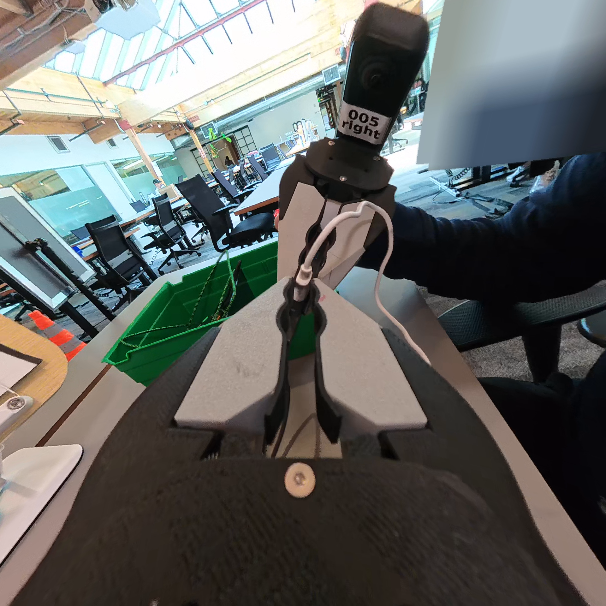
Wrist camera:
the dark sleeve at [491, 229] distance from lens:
289 millimetres
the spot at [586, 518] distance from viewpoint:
237 millimetres
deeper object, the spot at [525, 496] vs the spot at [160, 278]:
the spot at [160, 278]
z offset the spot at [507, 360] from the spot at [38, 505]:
720 millimetres
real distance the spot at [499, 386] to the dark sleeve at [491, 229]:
234 millimetres
